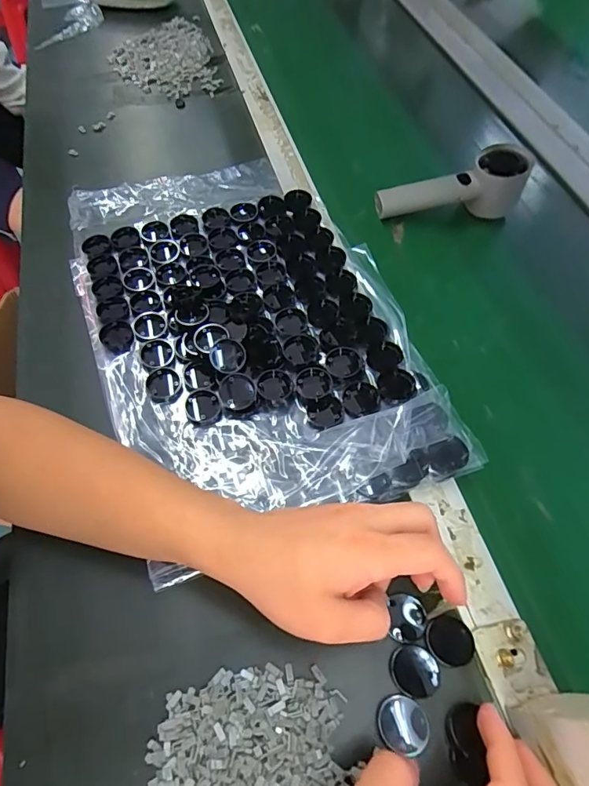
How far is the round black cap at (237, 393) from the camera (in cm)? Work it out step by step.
Edge pixels: (238, 373), (238, 413)
Physical size ≈ 3.4 cm
Apparent size = 413 - 373 = 40 px
Focal length ≈ 460 px
Distance = focal length * physical size / apparent size = 460 * 3.4 / 40 = 39.1 cm
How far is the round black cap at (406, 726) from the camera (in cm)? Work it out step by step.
Edge pixels: (403, 695), (403, 756)
Physical size ≈ 3.8 cm
Apparent size = 756 - 695 = 61 px
Distance = focal length * physical size / apparent size = 460 * 3.8 / 61 = 28.7 cm
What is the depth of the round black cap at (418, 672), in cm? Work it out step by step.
Edge pixels: (415, 645), (415, 699)
Physical size ≈ 3.5 cm
Apparent size = 699 - 645 = 54 px
Distance = focal length * physical size / apparent size = 460 * 3.5 / 54 = 29.8 cm
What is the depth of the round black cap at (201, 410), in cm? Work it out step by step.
Edge pixels: (185, 408), (222, 408)
Physical size ≈ 3.0 cm
Apparent size = 222 - 185 = 37 px
Distance = focal length * physical size / apparent size = 460 * 3.0 / 37 = 37.3 cm
